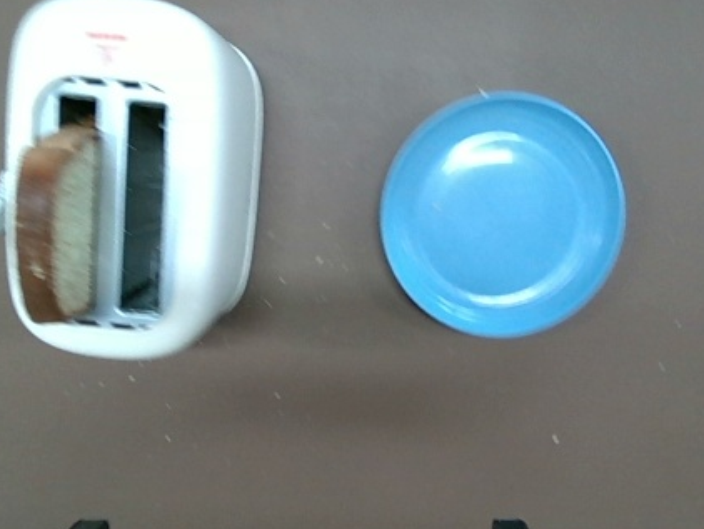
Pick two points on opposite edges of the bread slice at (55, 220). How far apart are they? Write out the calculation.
Physical size ≈ 10.5 cm
Edge pixels: (51, 322), (60, 128)
Apparent size = √((60 − 51)² + (322 − 128)²) = 194 px
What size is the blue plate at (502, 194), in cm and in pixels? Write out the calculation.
Physical size ≈ 19.8 cm
Edge pixels: (502, 92), (502, 336)
Apparent size = 336 − 92 = 244 px
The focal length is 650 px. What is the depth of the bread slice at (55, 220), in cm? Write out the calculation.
Distance = focal length × physical size ÷ apparent size = 650 × 10.5 ÷ 194 = 35.2 cm
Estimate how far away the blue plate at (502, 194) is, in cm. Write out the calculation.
Distance = focal length × physical size ÷ apparent size = 650 × 19.8 ÷ 244 = 52.7 cm
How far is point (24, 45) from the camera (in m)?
0.371
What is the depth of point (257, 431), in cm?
58.5
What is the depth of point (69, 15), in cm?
36.6
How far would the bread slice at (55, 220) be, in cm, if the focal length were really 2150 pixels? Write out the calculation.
Distance = focal length × physical size ÷ apparent size = 2150 × 10.5 ÷ 194 = 116.4 cm
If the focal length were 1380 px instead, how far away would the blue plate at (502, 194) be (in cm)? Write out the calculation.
Distance = focal length × physical size ÷ apparent size = 1380 × 19.8 ÷ 244 = 112.0 cm
